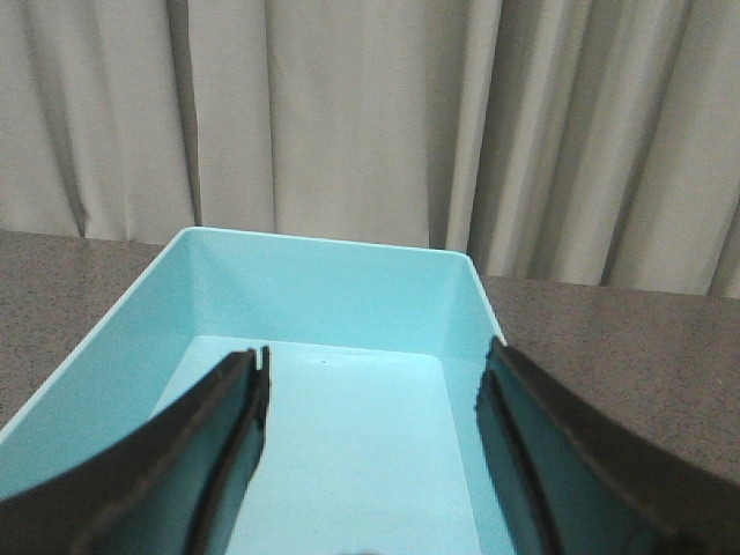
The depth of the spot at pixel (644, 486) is 6.8 centimeters.
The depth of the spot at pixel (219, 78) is 59.3 centimeters.
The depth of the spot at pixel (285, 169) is 66.1 centimeters.
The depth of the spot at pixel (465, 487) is 37.1 centimeters.
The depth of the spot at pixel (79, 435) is 29.9 centimeters.
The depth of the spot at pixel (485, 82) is 60.0 centimeters.
